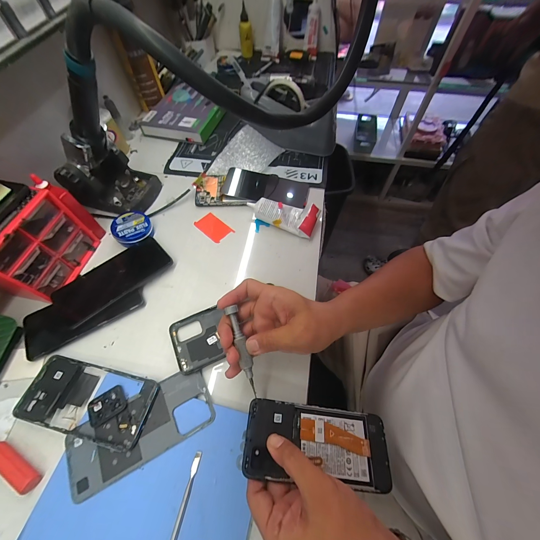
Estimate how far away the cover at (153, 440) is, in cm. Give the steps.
Edge pixels: (68, 475), (208, 390)
Real size across the line of sight ≈ 19.3 cm
Size in the image = √((208 − 68)² + (475 − 390)²) = 164 px
Focal length ≈ 250 px
Depth = focal length × real size ÷ size in the image = 250 × 19.3 ÷ 164 = 29.4 cm
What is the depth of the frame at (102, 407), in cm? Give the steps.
Edge pixels: (30, 383), (146, 422)
Real size across the line of sight ≈ 15.1 cm
Size in the image = √((146 − 30)² + (422 − 383)²) = 122 px
Depth = focal length × real size ÷ size in the image = 250 × 15.1 ÷ 122 = 30.9 cm
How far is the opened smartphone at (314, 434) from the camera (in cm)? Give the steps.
Edge pixels: (245, 438), (388, 453)
Real size across the line of sight ≈ 15.9 cm
Size in the image = √((388 − 245)² + (453 − 438)²) = 144 px
Depth = focal length × real size ÷ size in the image = 250 × 15.9 ÷ 144 = 27.6 cm
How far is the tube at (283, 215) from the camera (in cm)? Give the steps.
Edge pixels: (247, 202), (314, 227)
Real size across the line of sight ≈ 12.8 cm
Size in the image = √((314 − 247)² + (227 − 202)²) = 72 px
Depth = focal length × real size ÷ size in the image = 250 × 12.8 ÷ 72 = 44.4 cm
